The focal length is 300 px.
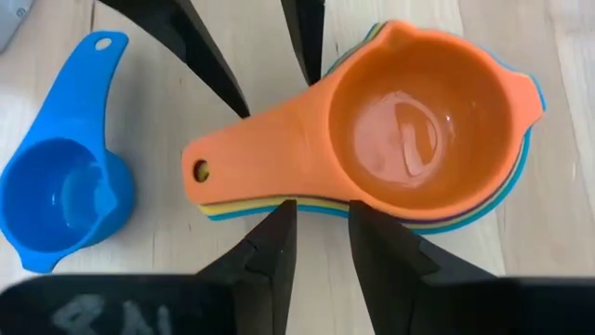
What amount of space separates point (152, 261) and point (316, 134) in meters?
0.136

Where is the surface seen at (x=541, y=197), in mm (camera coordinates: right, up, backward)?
(132, -17, -161)

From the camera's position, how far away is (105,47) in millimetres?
171

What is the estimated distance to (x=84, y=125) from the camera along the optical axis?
0.164m

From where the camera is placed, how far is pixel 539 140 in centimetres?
16.4

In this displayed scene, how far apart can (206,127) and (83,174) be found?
0.083m

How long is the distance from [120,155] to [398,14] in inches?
7.68

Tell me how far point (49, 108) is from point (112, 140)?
0.121ft

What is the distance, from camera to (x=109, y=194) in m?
0.161

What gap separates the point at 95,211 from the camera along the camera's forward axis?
0.187m

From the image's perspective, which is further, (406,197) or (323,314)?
(323,314)

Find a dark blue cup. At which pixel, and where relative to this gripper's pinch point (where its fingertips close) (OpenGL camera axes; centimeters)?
(64,201), offset (-15.2, -0.3, -7.2)

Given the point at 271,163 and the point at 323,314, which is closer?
the point at 271,163

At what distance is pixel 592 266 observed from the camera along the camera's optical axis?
6.06 inches

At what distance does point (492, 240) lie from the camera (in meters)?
0.161

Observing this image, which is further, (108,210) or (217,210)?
(108,210)

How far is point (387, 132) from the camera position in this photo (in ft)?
0.460

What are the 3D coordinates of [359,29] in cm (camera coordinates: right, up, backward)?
(3.8, 8.4, -18.3)
